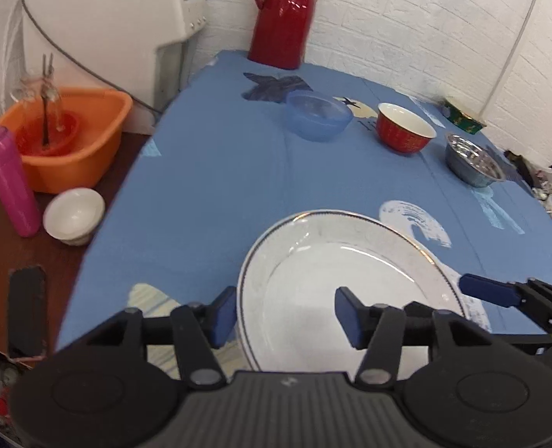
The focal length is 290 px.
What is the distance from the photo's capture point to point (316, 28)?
25.59 inches

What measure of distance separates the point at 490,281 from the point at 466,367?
0.184m

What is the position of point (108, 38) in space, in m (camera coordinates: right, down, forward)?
(-0.363, -0.389, 0.441)

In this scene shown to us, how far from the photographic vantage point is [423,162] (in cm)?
44.7

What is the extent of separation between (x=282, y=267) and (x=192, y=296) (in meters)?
0.071

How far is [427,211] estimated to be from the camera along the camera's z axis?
348 mm

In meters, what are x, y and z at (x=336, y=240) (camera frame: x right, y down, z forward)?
(0.048, 0.013, 0.228)

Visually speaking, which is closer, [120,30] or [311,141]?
[311,141]

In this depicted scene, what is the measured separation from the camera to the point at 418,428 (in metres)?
0.041

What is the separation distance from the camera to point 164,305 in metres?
0.194

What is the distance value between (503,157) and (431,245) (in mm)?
646

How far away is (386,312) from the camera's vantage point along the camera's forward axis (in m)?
0.095

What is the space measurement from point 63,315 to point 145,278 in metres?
0.238

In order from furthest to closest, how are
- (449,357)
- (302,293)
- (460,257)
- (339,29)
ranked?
1. (339,29)
2. (460,257)
3. (302,293)
4. (449,357)

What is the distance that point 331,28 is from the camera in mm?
648

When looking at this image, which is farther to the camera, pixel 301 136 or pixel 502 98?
pixel 502 98

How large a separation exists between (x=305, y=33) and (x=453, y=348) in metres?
0.732

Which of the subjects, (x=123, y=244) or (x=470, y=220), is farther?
(x=470, y=220)

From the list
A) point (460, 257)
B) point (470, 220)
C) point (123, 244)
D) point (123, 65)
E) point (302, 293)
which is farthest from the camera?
point (123, 65)

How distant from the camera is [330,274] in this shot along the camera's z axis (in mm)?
211

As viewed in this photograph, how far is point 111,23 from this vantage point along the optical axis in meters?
0.417

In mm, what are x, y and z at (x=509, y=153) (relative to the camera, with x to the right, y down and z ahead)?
(955, -292, 874)

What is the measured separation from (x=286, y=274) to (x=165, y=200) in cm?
14.1
